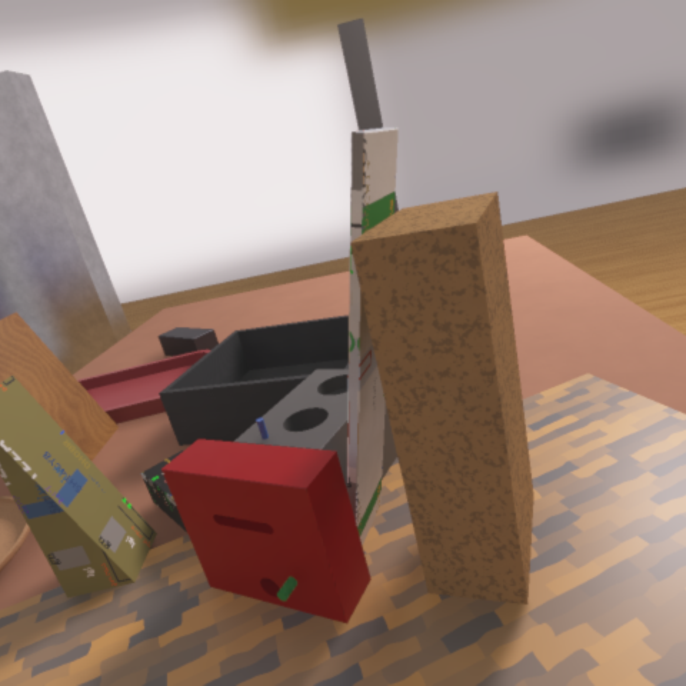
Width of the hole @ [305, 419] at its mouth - 3 centimeters
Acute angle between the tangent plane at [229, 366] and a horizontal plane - 90°
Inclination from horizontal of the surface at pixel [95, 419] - 71°
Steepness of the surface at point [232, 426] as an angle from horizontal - 90°
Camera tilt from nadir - 71°
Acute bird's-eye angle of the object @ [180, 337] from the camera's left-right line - 39°
